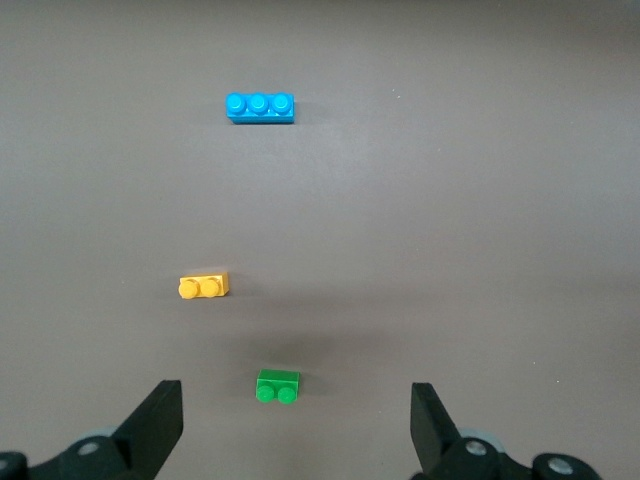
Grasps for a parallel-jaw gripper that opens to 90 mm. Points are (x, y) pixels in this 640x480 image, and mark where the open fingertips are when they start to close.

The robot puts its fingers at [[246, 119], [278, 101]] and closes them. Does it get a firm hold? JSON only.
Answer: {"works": false, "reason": "too_narrow"}

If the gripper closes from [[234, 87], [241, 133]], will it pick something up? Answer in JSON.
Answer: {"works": true}

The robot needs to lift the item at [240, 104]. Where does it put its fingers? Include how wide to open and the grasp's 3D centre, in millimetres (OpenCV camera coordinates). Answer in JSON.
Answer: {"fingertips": [[262, 91], [262, 129]], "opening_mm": 55, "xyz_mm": [-90, -198, 571]}

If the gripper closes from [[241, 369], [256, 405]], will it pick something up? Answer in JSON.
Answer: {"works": false, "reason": "slips"}

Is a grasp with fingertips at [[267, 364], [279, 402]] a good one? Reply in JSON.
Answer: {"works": true}

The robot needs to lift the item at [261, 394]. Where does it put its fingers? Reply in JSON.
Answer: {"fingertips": [[253, 373], [301, 394]]}

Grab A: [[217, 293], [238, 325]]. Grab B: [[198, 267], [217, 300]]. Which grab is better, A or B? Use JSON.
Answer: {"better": "B", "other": "finger_hits_object"}

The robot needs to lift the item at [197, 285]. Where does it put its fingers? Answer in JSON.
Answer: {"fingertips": [[204, 268], [207, 299]]}

